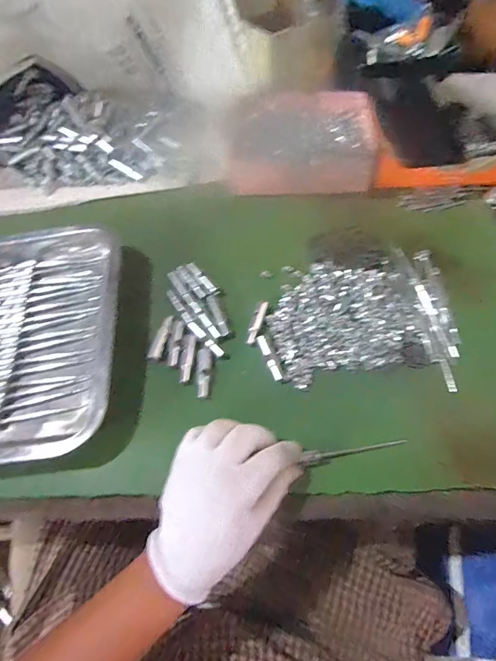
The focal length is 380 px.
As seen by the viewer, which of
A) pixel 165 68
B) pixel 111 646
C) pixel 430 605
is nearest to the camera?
pixel 111 646

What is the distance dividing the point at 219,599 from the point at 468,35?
0.745m

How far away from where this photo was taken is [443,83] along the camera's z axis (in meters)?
0.484

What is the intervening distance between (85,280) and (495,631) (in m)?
0.652

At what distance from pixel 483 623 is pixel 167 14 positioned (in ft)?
2.931

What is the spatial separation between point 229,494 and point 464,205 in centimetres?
42.4

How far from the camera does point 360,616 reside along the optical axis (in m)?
0.392

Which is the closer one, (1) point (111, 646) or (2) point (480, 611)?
(1) point (111, 646)

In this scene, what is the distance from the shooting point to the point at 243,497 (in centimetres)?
28.3

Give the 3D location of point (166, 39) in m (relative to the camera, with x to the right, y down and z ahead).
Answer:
(-0.115, -0.413, 0.532)

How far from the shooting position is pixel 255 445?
30.8 centimetres

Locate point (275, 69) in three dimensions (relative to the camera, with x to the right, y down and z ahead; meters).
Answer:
(0.040, -0.366, 0.522)

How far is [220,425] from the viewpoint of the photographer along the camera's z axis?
0.320 metres

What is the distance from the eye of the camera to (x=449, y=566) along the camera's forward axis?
0.520 m

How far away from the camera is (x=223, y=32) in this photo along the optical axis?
0.519m

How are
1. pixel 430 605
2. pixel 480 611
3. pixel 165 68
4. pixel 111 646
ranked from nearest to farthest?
1. pixel 111 646
2. pixel 430 605
3. pixel 480 611
4. pixel 165 68

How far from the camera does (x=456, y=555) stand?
0.520 metres

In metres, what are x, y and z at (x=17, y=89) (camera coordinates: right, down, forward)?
(-0.332, -0.348, 0.548)

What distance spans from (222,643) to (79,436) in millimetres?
235

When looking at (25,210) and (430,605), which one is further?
(25,210)

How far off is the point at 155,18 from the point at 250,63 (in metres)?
0.138

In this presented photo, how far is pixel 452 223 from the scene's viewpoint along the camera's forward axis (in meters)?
0.443

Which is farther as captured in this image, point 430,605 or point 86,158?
point 86,158
